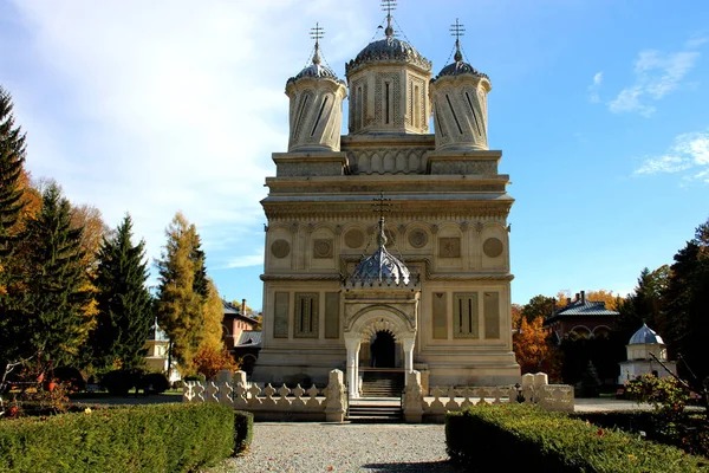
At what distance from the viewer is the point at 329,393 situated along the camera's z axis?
18.3 metres

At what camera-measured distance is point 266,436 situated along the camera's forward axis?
14.8 metres

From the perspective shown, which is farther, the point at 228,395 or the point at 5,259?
the point at 5,259

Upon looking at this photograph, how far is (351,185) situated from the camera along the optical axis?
28.9 meters

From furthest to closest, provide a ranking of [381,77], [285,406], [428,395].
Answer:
[381,77] > [428,395] > [285,406]

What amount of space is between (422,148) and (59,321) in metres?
17.4

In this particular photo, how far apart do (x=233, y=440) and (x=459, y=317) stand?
16829 mm

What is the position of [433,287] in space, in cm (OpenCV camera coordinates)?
(329, 215, 2767)

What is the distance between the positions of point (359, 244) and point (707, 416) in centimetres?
2042

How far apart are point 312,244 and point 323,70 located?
8.76m

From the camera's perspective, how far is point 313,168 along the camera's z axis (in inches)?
1174

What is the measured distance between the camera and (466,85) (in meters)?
30.4

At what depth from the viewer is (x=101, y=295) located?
31219 millimetres

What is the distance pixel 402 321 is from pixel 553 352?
88.7 feet

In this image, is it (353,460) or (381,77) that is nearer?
(353,460)

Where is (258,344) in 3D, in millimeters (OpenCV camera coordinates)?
(-7785, 8740, 53375)

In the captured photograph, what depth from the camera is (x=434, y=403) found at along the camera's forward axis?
18375mm

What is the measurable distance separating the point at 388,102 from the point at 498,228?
29.0ft

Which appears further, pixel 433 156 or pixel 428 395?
pixel 433 156

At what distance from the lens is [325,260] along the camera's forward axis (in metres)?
28.2

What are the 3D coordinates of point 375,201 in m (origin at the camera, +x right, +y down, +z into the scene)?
(0.87, -1.47, 27.92)

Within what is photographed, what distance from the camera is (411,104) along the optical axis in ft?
107

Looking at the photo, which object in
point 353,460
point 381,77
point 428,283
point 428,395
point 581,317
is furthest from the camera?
point 581,317
